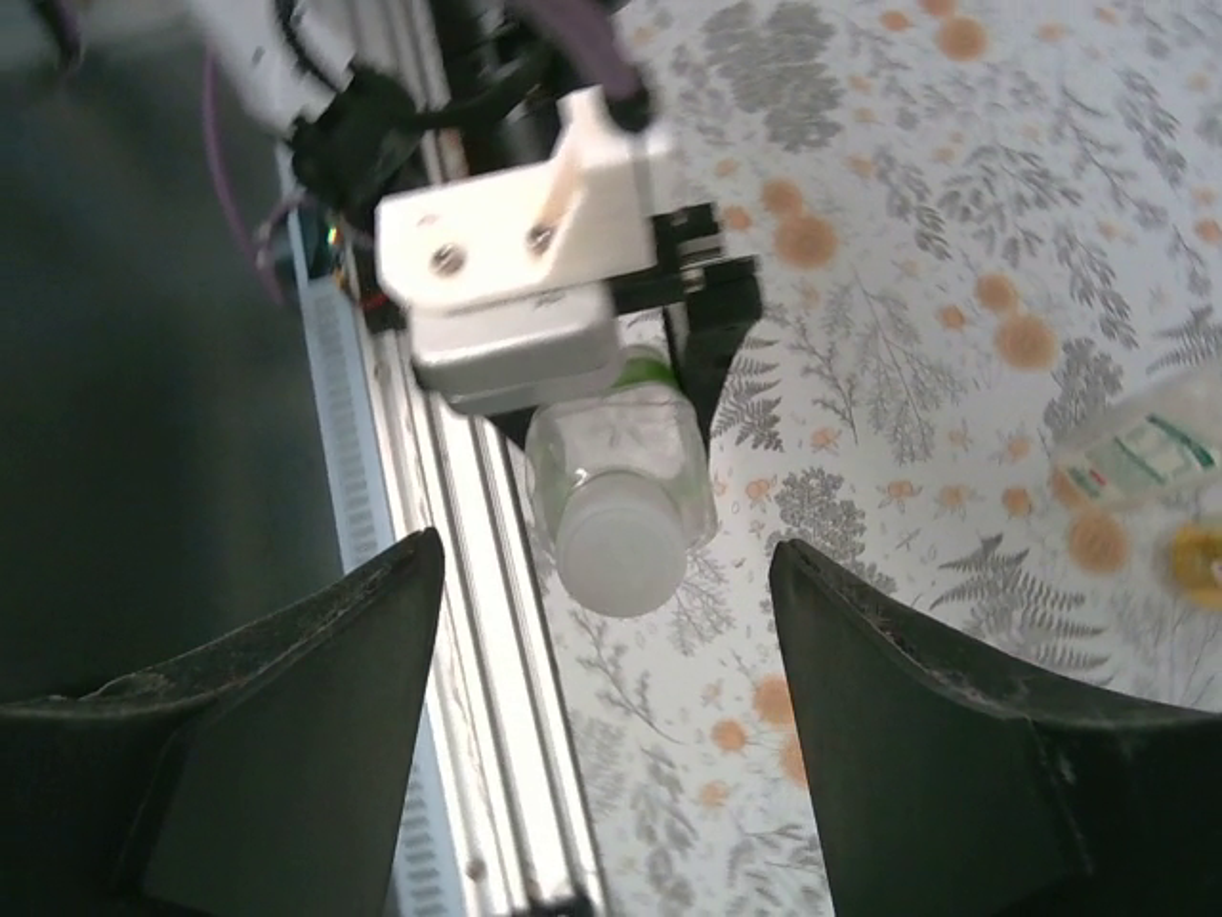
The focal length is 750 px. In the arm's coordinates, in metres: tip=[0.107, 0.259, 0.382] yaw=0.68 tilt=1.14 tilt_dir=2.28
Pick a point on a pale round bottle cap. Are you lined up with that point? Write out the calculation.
Pale round bottle cap: pixel (621, 543)
Spot straight below the gripper: (618, 574)
Error right in the picture: about 0.001 m
Error up in the picture: about 0.007 m
Picture right, in the arm's axes = (cos(yaw), sin(yaw)) = (cos(0.68), sin(0.68)) = (0.778, 0.629)
Picture up, in the arm's axes = (-sin(yaw), cos(yaw)) = (-0.629, 0.778)
Move = error right * picture right + error up * picture up = 0.001 * (0.778, 0.629) + 0.007 * (-0.629, 0.778) = (-0.004, 0.006) m
Target = tip + move = (0.107, 0.259) + (-0.004, 0.006) = (0.103, 0.265) m
Distance to move = sqrt((-0.004)^2 + 0.006^2) = 0.007 m
Lined up (within 0.02 m)? 0.007 < 0.02, so yes
